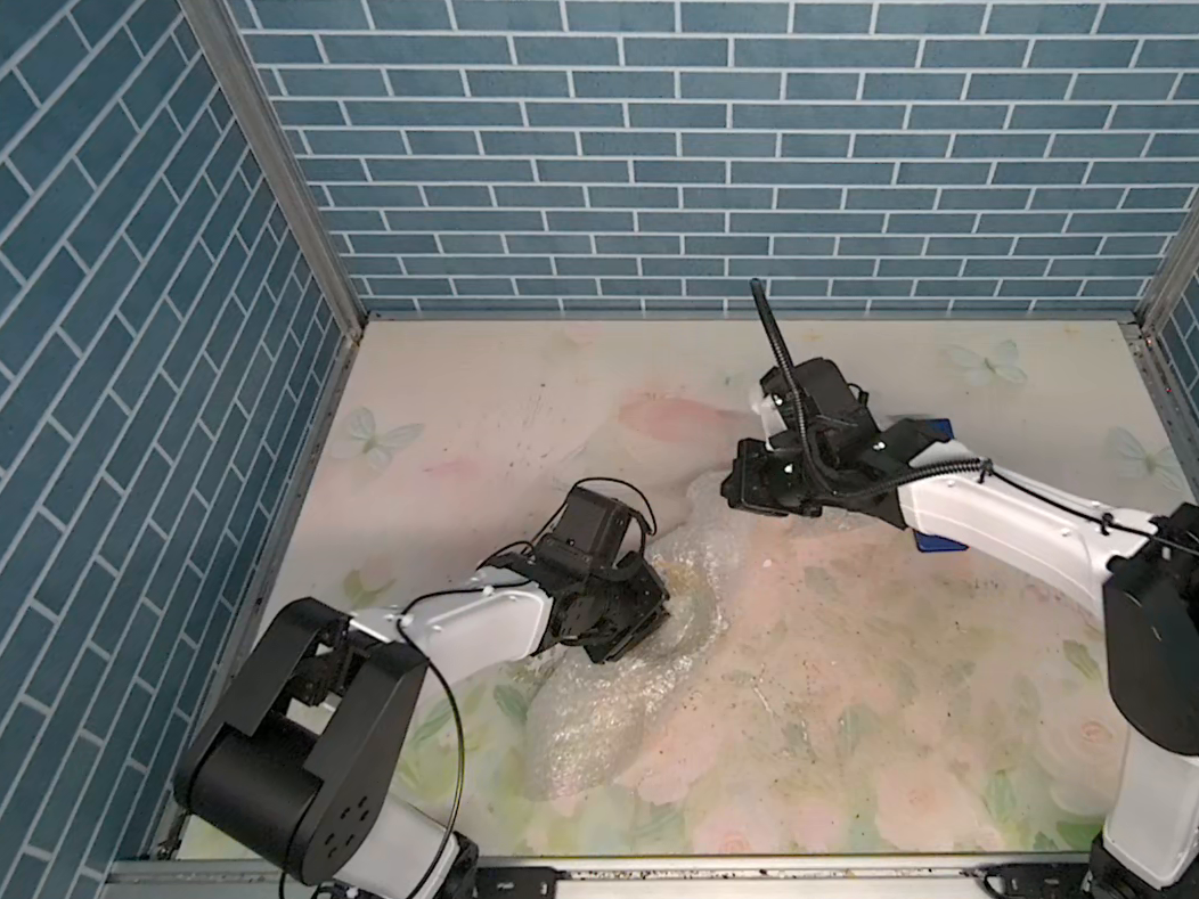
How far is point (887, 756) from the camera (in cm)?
85.0
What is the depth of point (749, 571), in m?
0.942
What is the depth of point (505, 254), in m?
1.188
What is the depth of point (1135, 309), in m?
1.279
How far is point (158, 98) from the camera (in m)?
0.852
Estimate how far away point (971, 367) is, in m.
1.183
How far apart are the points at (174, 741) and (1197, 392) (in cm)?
132.9
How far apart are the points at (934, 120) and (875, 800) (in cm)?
76.7
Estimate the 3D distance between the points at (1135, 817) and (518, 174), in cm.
94.5
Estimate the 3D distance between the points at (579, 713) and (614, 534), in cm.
23.6
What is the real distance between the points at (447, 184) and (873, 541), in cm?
70.9
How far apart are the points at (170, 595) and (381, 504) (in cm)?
24.4
